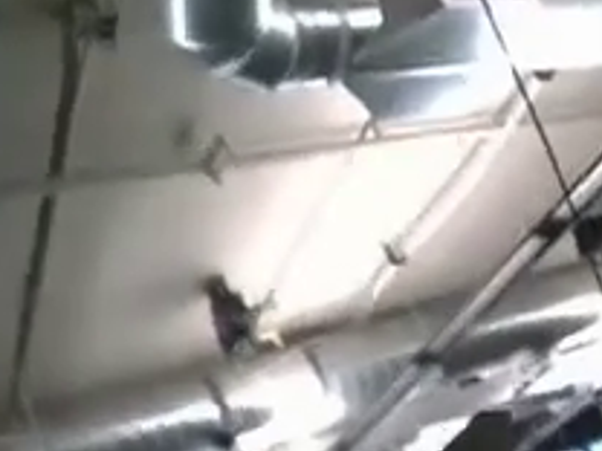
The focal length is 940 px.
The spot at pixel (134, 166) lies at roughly 329 cm from the camera.
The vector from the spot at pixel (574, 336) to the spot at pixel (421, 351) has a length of 108 cm.
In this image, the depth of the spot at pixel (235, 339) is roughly 446 cm.
